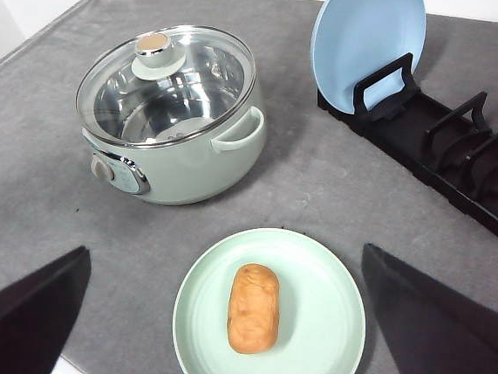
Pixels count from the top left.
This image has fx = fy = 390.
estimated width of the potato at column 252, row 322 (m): 0.050
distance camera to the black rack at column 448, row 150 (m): 0.508
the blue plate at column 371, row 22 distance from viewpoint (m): 0.557
